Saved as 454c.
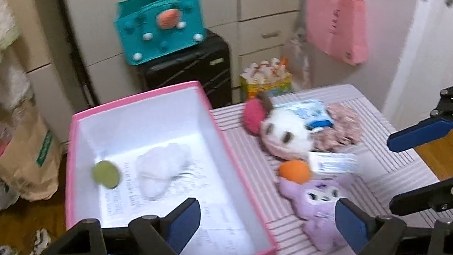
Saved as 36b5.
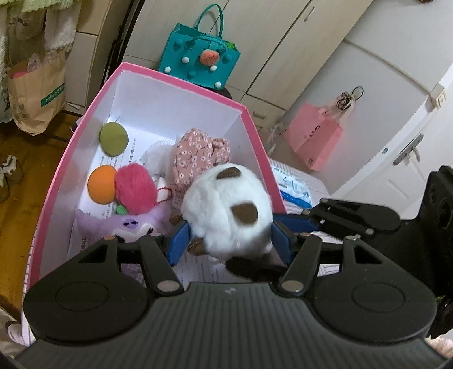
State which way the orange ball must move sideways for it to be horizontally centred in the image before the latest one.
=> left
